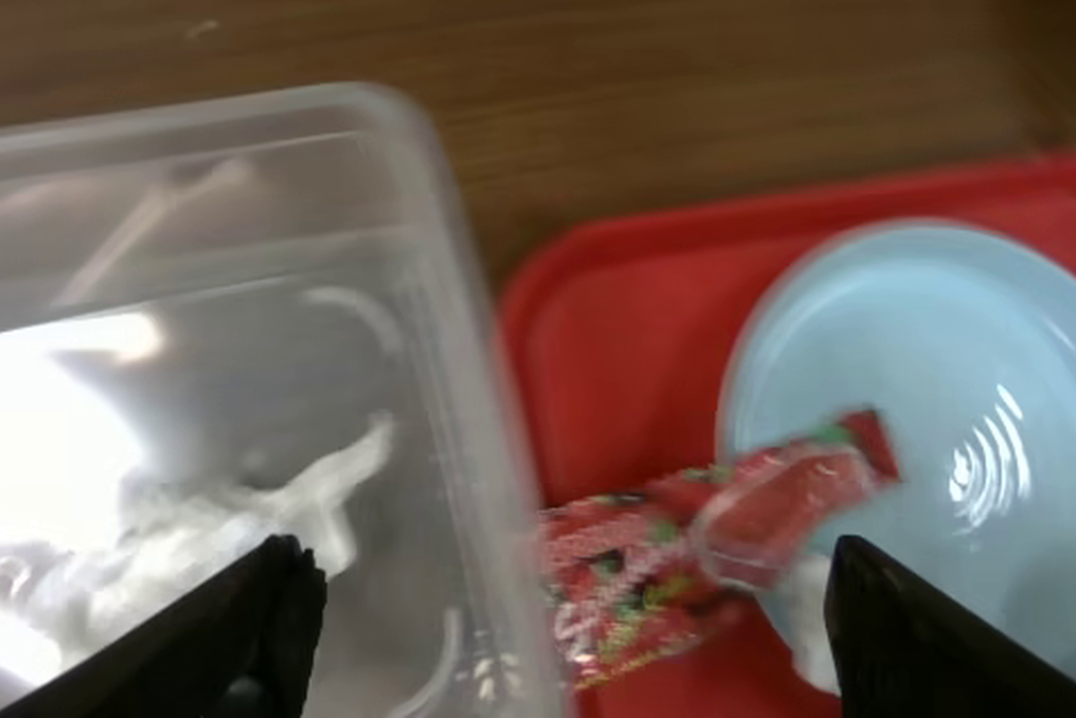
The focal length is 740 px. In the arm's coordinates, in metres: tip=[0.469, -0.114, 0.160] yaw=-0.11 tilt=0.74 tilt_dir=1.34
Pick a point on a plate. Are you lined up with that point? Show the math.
Plate: at (925, 321)
Going straight down, the gripper lands at: (535, 554)
Offset right in the image ≈ 0.161 m
Offset up in the image ≈ 0.084 m
Image right, in the arm's axes = (cos(yaw), sin(yaw)) = (cos(-0.11), sin(-0.11)) = (0.994, -0.110)
Image up, in the arm's axes = (-sin(yaw), cos(yaw)) = (0.110, 0.994)
Move = offset right * image right + offset up * image up = 0.161 * (0.994, -0.110) + 0.084 * (0.110, 0.994) = (0.169, 0.066) m
New position = tip + move = (0.469, -0.114) + (0.169, 0.066) = (0.638, -0.048) m
Distance to move = sqrt(0.169^2 + 0.066^2) = 0.181 m
Lined up (within 0.02 m)? 0.181 >= 0.02, so no
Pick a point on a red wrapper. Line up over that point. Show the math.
Red wrapper: at (655, 547)
Going straight down, the gripper lands at: (535, 554)
Offset right in the image ≈ 0.041 m
Offset up in the image ≈ 0.000 m
Image right, in the arm's axes = (cos(yaw), sin(yaw)) = (cos(-0.11), sin(-0.11)) = (0.994, -0.110)
Image up, in the arm's axes = (-sin(yaw), cos(yaw)) = (0.110, 0.994)
Move = offset right * image right + offset up * image up = 0.041 * (0.994, -0.110) + 0.000 * (0.110, 0.994) = (0.041, -0.005) m
New position = tip + move = (0.469, -0.114) + (0.041, -0.005) = (0.510, -0.119) m
Distance to move = sqrt(0.041^2 + (-0.005)^2) = 0.041 m
Lined up before moving (within 0.02 m)? 0.041 >= 0.02, so no
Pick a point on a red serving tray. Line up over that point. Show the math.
Red serving tray: at (630, 301)
Going straight down, the gripper lands at: (535, 554)
Offset right in the image ≈ 0.041 m
Offset up in the image ≈ 0.088 m
Image right, in the arm's axes = (cos(yaw), sin(yaw)) = (cos(-0.11), sin(-0.11)) = (0.994, -0.110)
Image up, in the arm's axes = (-sin(yaw), cos(yaw)) = (0.110, 0.994)
Move = offset right * image right + offset up * image up = 0.041 * (0.994, -0.110) + 0.088 * (0.110, 0.994) = (0.050, 0.083) m
New position = tip + move = (0.469, -0.114) + (0.050, 0.083) = (0.519, -0.031) m
Distance to move = sqrt(0.050^2 + 0.083^2) = 0.097 m
Lined up before moving (within 0.02 m)? 0.097 >= 0.02, so no
